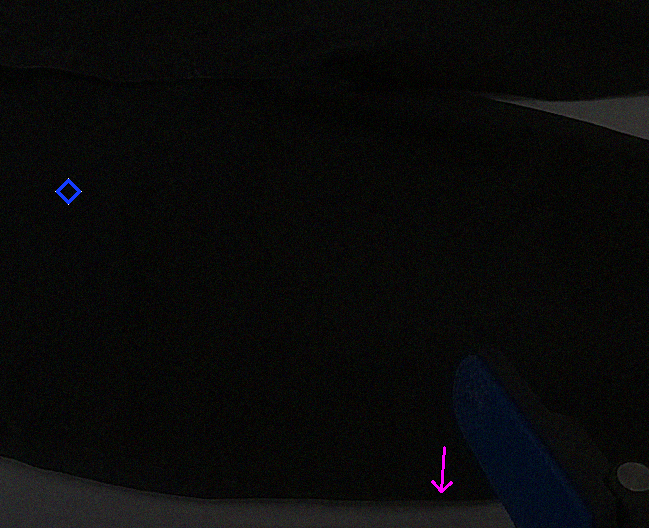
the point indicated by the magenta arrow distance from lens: 22.9 centimeters
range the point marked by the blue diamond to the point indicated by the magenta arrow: 23.2 centimeters
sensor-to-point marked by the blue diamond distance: 27.9 centimeters
